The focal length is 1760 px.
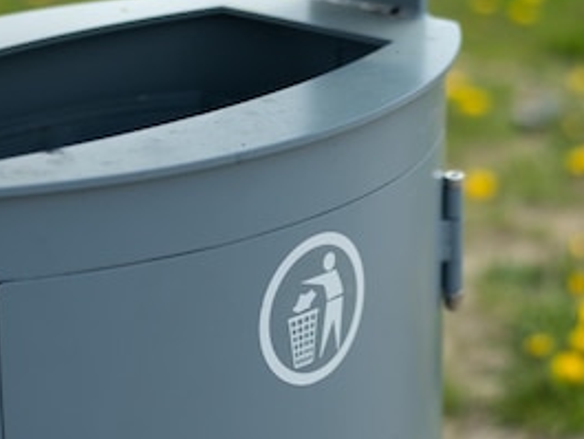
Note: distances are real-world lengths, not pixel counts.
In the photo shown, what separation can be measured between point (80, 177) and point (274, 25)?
809 mm

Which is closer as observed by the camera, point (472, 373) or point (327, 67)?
point (327, 67)

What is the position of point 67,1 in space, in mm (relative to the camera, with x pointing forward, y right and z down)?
(5899, -752, -730)

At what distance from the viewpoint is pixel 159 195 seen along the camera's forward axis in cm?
189

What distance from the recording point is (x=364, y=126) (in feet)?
6.80

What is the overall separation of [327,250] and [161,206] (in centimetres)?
26

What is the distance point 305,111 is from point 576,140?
301 cm

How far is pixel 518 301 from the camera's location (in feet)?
13.5

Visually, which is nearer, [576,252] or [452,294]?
[452,294]

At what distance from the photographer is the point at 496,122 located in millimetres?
5049

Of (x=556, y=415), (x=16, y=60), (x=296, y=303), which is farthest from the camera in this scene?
(x=556, y=415)

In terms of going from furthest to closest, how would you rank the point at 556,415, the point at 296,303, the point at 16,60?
the point at 556,415
the point at 16,60
the point at 296,303

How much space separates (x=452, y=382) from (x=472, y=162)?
1118 millimetres

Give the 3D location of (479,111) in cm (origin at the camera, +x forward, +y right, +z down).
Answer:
(506, 54, -31)

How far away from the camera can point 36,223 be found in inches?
72.7

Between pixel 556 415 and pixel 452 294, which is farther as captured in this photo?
pixel 556 415

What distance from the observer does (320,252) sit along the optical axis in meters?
2.06

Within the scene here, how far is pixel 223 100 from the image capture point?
268 centimetres

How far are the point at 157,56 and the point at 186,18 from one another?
70mm

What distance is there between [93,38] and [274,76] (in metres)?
0.29

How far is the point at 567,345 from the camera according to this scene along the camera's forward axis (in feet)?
12.9

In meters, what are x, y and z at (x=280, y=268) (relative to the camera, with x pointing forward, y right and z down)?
(2.01, -0.01, 0.06)

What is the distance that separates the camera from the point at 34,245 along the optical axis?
1.85m
